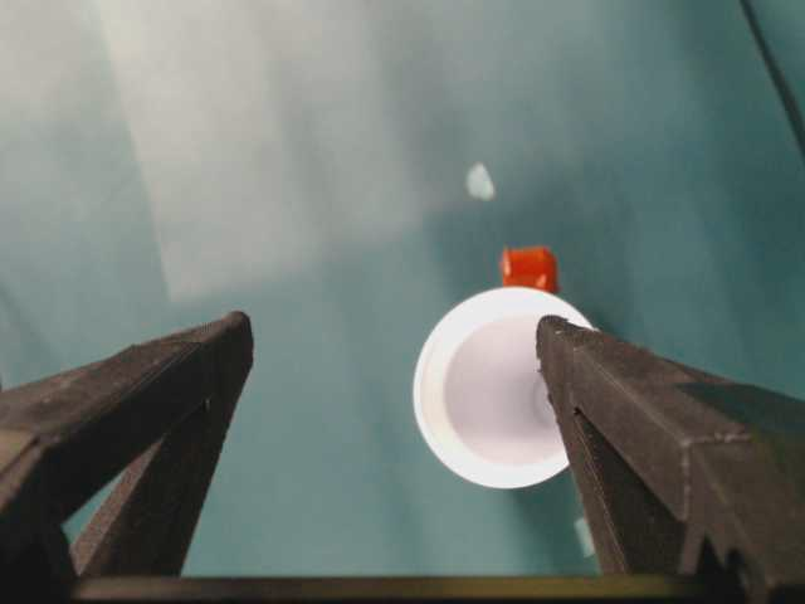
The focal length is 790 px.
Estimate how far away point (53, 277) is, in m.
0.458
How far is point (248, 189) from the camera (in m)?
0.436
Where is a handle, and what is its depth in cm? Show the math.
Position in the image: (531, 268)
Endpoints: (501, 269), (557, 269)
Size in the image = 557 - 501 = 56 px
Actual size ~ 2.4 cm
Depth = focal length * actual size / size in the image = 790 * 2.4 / 56 = 33.9 cm
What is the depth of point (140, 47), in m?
0.455
